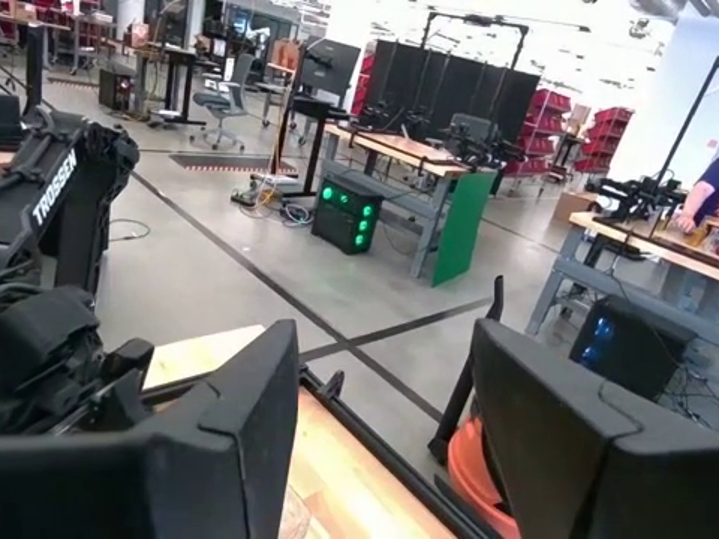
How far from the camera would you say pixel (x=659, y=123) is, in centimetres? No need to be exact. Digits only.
445
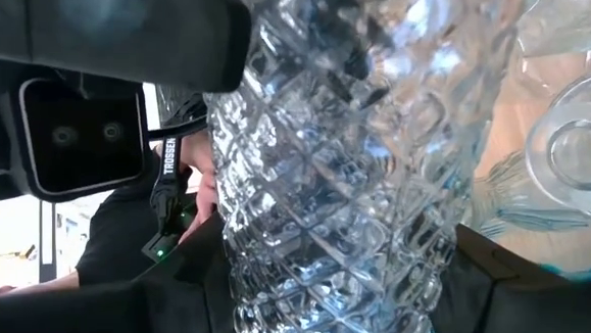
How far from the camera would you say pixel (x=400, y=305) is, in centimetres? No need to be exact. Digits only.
7
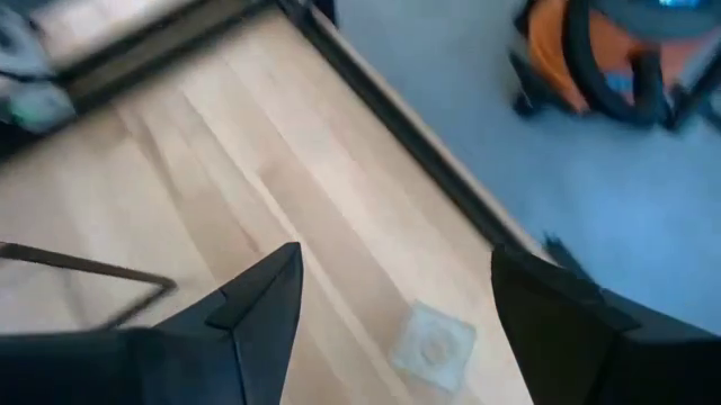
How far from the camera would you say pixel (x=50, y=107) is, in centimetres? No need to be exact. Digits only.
42
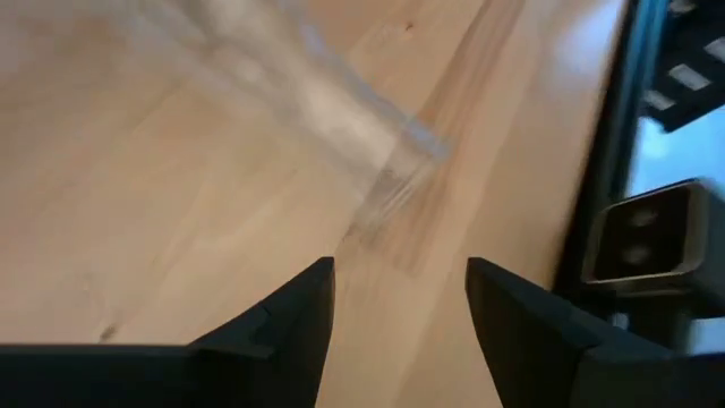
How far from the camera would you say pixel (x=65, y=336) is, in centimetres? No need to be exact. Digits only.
11
